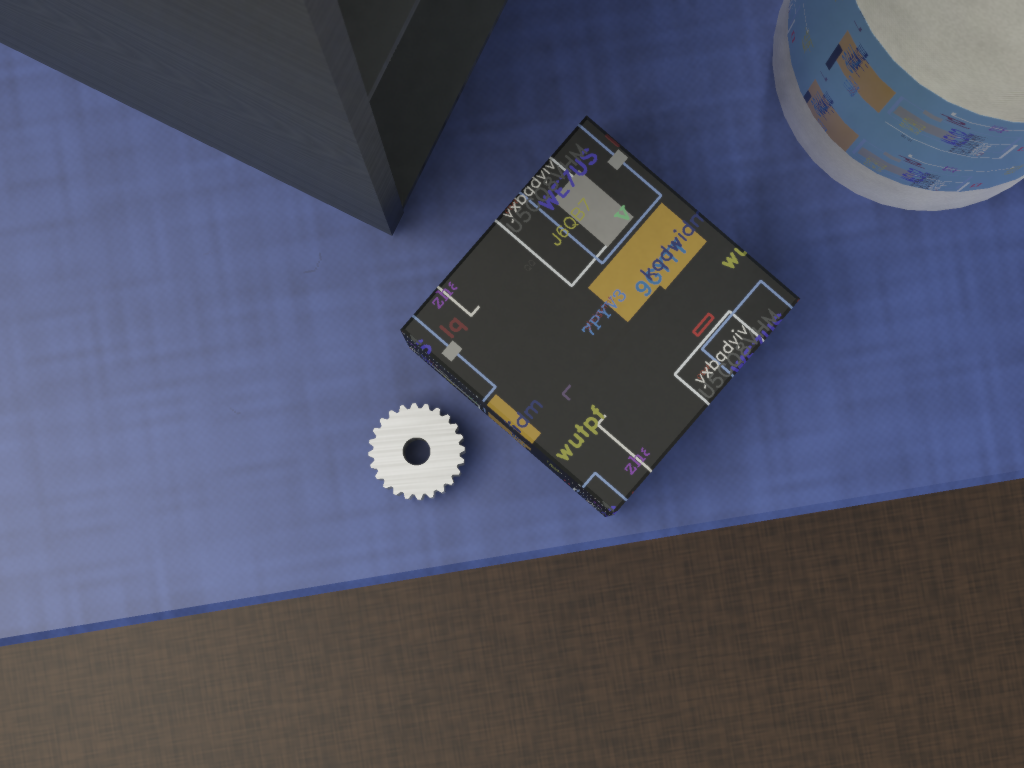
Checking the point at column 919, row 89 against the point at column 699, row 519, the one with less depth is the point at column 919, row 89.
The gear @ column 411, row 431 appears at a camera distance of 27 inches.
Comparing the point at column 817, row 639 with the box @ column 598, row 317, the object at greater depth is the point at column 817, row 639.
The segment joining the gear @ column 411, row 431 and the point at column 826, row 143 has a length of 5 inches.
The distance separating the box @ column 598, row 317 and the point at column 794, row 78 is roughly 3 inches.
